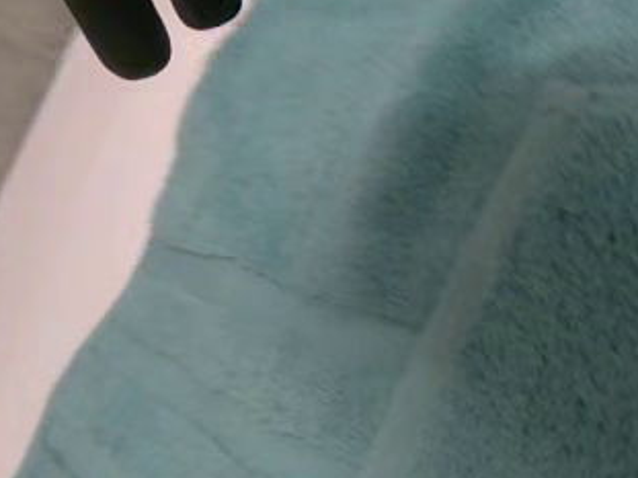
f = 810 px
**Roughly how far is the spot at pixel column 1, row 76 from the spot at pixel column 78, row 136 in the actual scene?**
Somewhere around 0.113 metres.

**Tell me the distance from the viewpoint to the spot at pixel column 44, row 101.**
0.613 metres.

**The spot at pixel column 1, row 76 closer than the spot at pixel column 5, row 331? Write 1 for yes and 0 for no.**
0

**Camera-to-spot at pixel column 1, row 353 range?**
I'd estimate 0.489 metres.

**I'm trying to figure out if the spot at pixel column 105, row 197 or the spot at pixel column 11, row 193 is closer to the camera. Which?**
Should be the spot at pixel column 105, row 197.

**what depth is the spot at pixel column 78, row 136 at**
About 0.534 metres.

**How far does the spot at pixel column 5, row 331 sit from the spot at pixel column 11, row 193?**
That's roughly 0.121 metres.

